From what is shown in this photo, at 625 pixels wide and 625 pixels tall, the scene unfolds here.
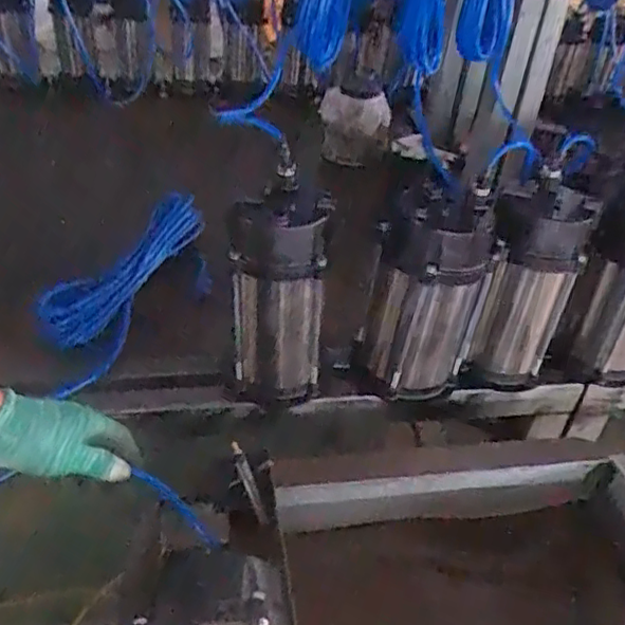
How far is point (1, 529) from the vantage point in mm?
1181

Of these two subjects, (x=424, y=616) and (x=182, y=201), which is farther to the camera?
(x=182, y=201)

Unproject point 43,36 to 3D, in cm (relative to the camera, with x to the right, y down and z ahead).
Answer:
(-57.0, -58.5, 138.9)

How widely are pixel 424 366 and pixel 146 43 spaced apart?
3.214 ft

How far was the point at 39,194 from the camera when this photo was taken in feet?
4.805

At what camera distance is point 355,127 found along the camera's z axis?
1235 mm

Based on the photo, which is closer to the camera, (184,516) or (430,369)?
(184,516)

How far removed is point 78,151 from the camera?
1.517 m

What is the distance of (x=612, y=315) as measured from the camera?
85.2 cm

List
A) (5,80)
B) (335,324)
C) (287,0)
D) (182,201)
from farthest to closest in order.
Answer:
(5,80)
(287,0)
(182,201)
(335,324)

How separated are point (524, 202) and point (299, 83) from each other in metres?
0.869

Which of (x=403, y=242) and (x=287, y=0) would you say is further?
(x=287, y=0)

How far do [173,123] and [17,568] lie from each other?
1.038 m

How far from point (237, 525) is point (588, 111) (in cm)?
140.7

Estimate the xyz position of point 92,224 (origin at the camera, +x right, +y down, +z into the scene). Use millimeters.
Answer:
(-516, -206, 1536)

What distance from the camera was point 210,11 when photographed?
126.6 centimetres

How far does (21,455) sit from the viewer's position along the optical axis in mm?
544

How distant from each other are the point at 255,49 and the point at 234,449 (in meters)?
0.924

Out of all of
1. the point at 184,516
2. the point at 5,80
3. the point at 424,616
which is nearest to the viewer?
the point at 184,516

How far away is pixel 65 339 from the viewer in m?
0.903

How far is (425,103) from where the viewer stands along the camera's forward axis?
1.312m

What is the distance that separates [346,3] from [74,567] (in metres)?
1.041

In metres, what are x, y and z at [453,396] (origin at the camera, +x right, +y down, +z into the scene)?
(0.186, 0.110, 0.859)
